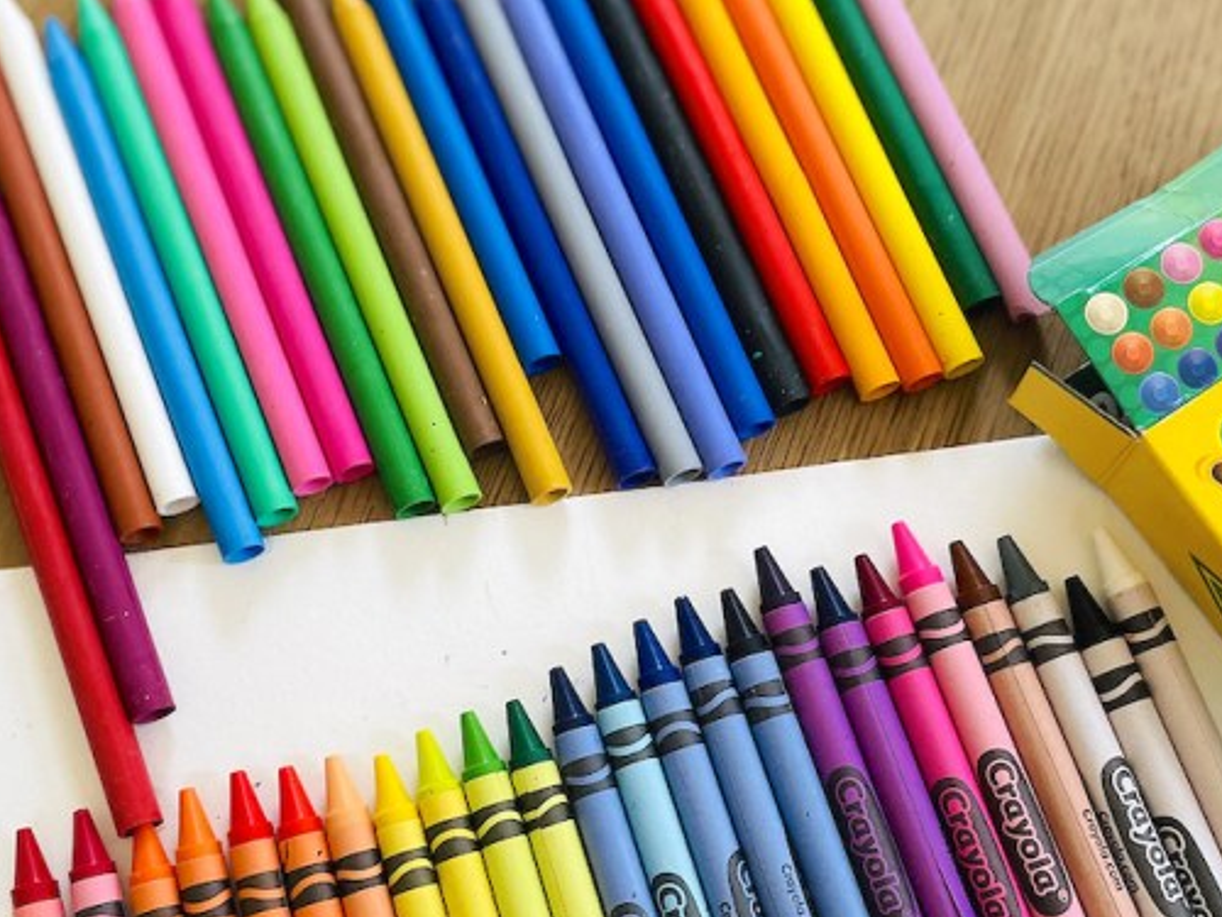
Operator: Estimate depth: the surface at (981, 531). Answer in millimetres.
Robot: 411
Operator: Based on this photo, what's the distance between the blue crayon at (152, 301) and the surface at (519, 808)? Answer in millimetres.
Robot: 109
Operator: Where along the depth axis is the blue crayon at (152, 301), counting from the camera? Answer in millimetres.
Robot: 403
